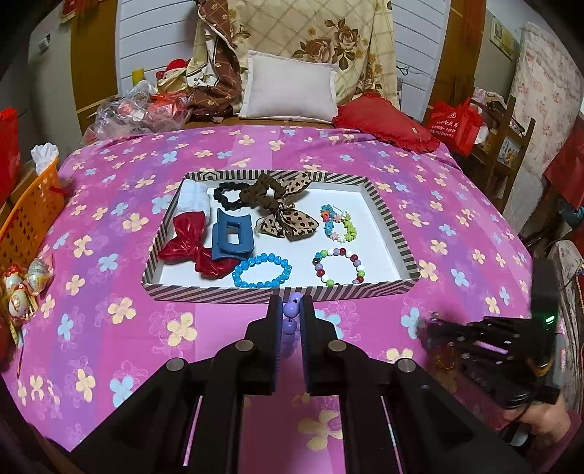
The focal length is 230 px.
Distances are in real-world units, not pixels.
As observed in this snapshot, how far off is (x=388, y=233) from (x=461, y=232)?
0.226 metres

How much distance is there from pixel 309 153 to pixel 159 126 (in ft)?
1.832

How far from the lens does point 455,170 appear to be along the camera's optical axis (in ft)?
2.079

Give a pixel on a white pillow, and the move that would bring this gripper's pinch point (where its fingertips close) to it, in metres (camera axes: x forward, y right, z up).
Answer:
(290,89), offset (0.620, -0.007, 0.661)

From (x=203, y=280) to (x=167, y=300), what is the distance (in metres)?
0.051

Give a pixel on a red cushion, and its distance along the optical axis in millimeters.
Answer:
(387, 120), 676 millimeters

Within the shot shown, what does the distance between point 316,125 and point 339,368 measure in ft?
2.850

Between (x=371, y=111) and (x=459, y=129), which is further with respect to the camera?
(x=459, y=129)

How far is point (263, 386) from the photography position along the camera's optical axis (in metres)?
0.064

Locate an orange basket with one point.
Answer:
(26,215)

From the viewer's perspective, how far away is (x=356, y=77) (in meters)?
0.793

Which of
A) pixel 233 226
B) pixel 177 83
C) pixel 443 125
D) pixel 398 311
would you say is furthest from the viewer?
pixel 443 125

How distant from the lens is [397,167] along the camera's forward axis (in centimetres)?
53.0

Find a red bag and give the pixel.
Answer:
(458,126)

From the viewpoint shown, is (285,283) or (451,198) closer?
(285,283)

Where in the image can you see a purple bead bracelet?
(291, 312)

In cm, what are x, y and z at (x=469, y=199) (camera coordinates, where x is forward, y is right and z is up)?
(49.6, 52.0, 13.2)

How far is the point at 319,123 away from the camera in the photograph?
797mm

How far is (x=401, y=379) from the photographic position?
57 mm

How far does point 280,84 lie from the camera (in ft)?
2.446

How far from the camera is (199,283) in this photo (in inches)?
9.79

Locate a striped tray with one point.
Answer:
(283, 292)

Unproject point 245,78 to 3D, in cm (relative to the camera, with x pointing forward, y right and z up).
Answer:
(75.7, -20.2, 71.4)
